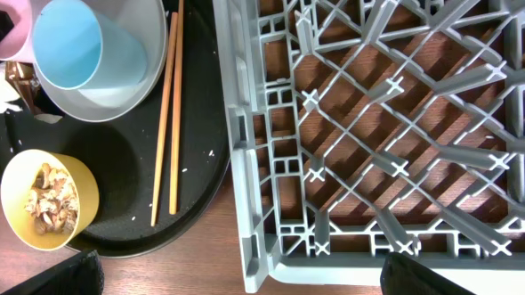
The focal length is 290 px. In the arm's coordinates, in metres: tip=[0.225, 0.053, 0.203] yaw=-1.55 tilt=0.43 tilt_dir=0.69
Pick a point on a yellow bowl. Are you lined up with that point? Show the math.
Yellow bowl: at (23, 167)
Where the gripper would land: (293, 177)
Offset right in the image ≈ -0.331 m
Offset up in the image ≈ -0.001 m
Image right, in the arm's axes = (cos(yaw), sin(yaw)) = (cos(-1.55), sin(-1.55)) = (0.021, -1.000)
Image up, in the arm's axes = (-sin(yaw), cos(yaw)) = (1.000, 0.021)
Move = offset right * image right + offset up * image up = -0.331 * (0.021, -1.000) + (-0.001) * (1.000, 0.021) = (-0.008, 0.331) m
New position = tip + move = (0.225, 0.053) + (-0.008, 0.331) = (0.217, 0.384) m
Distance to move = sqrt((-0.008)^2 + 0.331^2) = 0.331 m
Lined up (within 0.02 m)? 0.331 >= 0.02, so no
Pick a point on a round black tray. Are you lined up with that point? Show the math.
Round black tray: at (112, 145)
Where the gripper would land: (293, 177)
Offset right in the image ≈ -0.219 m
Offset up in the image ≈ 0.027 m
Image right, in the arm's axes = (cos(yaw), sin(yaw)) = (cos(-1.55), sin(-1.55)) = (0.021, -1.000)
Image up, in the arm's axes = (-sin(yaw), cos(yaw)) = (1.000, 0.021)
Move = offset right * image right + offset up * image up = -0.219 * (0.021, -1.000) + 0.027 * (1.000, 0.021) = (0.022, 0.220) m
New position = tip + move = (0.225, 0.053) + (0.022, 0.220) = (0.247, 0.273) m
Distance to move = sqrt(0.022^2 + 0.220^2) = 0.221 m
Lined up (within 0.02 m)? 0.221 >= 0.02, so no
